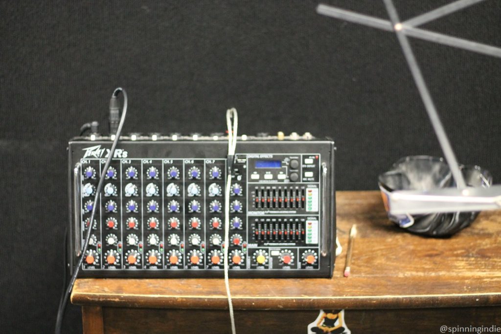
Prompt: length the peavey mixer at <192, 209> please
Measure in metres.
Response: 0.52 m

Prompt: Give the depth of the peavey mixer at <192, 209> relative to the camera. Measure in metres.
Response: 1.62 m

